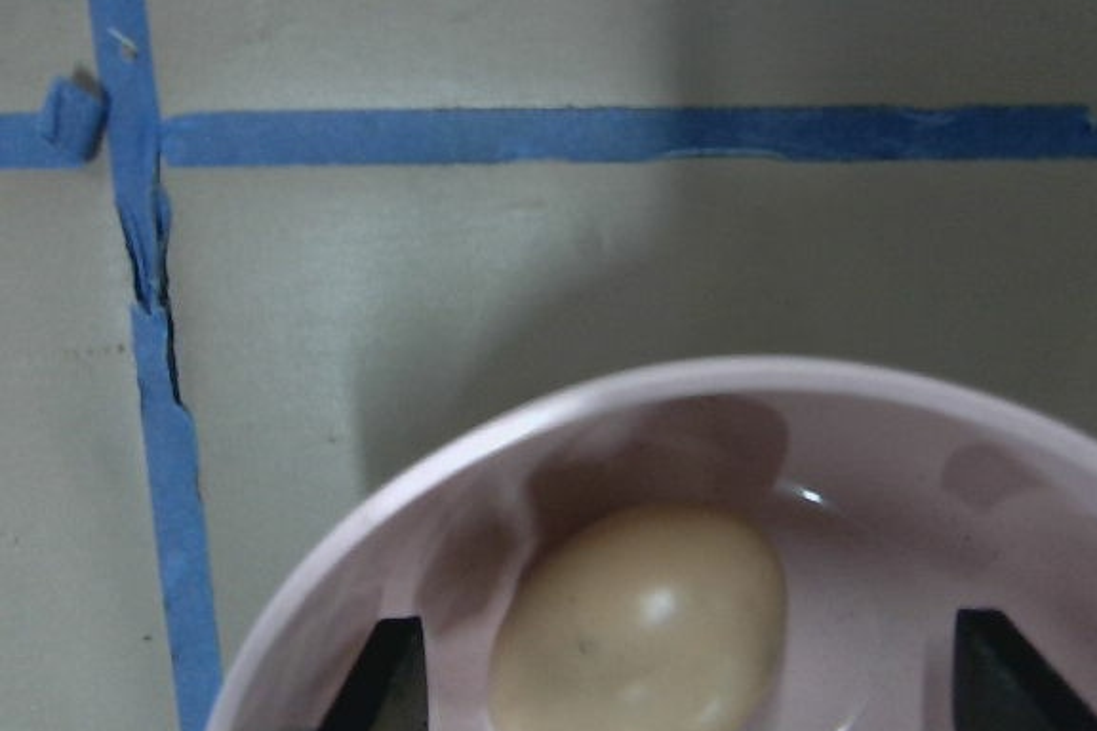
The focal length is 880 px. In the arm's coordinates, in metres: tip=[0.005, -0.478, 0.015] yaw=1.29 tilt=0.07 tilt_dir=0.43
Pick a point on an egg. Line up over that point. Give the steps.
Egg: at (637, 651)
Spot straight below the gripper: (683, 639)
Error right in the picture ≈ -0.008 m
Error up in the picture ≈ 0.002 m
Picture right, in the arm's axes = (cos(yaw), sin(yaw)) = (cos(1.29), sin(1.29)) = (0.277, 0.961)
Picture up, in the arm's axes = (-sin(yaw), cos(yaw)) = (-0.961, 0.277)
Move = error right × picture right + error up × picture up = -0.008 × (0.277, 0.961) + 0.002 × (-0.961, 0.277) = (-0.004, -0.007) m
Target = tip + move = (0.005, -0.478) + (-0.004, -0.007) = (0.001, -0.485) m
Length of the move = √((-0.004)² + (-0.007)²) = 0.008 m
Lined up to begin with (within 0.02 m)? 0.008 < 0.02, so yes
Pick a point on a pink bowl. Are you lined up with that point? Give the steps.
Pink bowl: at (917, 499)
Spot straight below the gripper: (683, 639)
Error right in the picture ≈ 0.047 m
Error up in the picture ≈ 0.020 m
Picture right, in the arm's axes = (cos(yaw), sin(yaw)) = (cos(1.29), sin(1.29)) = (0.277, 0.961)
Picture up, in the arm's axes = (-sin(yaw), cos(yaw)) = (-0.961, 0.277)
Move = error right × picture right + error up × picture up = 0.047 × (0.277, 0.961) + 0.020 × (-0.961, 0.277) = (-0.006, 0.051) m
Target = tip + move = (0.005, -0.478) + (-0.006, 0.051) = (-0.001, -0.427) m
Length of the move = √((-0.006)² + 0.051²) = 0.051 m
Lined up (within 0.02 m)? 0.051 ≥ 0.02, so no
